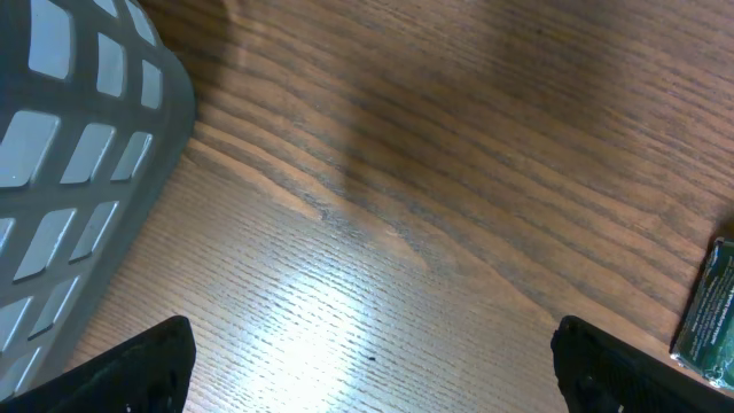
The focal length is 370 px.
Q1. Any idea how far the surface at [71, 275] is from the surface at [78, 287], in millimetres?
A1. 16 millimetres

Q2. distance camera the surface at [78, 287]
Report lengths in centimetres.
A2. 17.8 centimetres

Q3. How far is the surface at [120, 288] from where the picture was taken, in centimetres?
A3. 20.9 centimetres

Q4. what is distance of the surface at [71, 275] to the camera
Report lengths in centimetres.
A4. 16.5 centimetres

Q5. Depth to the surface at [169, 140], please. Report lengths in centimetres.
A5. 17.6 centimetres

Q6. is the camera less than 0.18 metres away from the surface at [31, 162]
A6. yep

